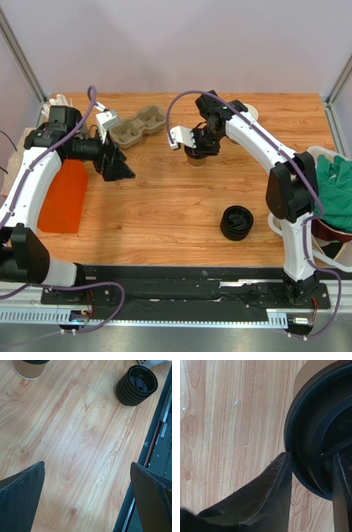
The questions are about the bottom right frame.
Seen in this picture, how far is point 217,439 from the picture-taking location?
247 mm

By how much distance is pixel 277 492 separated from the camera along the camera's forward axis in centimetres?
9.7

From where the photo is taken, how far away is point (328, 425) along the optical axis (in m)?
0.13

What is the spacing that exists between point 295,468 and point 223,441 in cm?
11.7

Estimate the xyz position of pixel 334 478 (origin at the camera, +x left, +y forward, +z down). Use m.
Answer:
(-0.029, 0.117, 0.014)

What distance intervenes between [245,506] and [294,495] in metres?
0.21

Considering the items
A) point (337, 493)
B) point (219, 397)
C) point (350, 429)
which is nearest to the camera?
point (337, 493)

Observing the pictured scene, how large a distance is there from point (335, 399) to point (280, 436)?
0.419 feet

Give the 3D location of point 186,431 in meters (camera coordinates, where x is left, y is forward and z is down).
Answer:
(0.063, 0.241, -0.012)

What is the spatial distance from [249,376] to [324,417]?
0.11 m

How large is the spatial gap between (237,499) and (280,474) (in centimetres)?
2.8

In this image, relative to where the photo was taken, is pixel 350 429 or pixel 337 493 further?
pixel 350 429

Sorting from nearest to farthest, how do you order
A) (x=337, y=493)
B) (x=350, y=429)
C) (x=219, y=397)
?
(x=337, y=493) < (x=350, y=429) < (x=219, y=397)

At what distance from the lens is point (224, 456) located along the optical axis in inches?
10.05

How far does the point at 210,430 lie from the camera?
9.52 inches

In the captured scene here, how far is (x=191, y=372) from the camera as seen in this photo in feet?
0.71

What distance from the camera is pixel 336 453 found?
13.6cm

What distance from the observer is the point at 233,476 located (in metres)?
0.27

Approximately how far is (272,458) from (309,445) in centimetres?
12.8

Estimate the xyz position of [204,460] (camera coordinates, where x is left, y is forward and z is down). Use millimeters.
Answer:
(51, 256, 12)

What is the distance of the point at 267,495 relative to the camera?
0.09 meters

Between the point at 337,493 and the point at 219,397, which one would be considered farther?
the point at 219,397
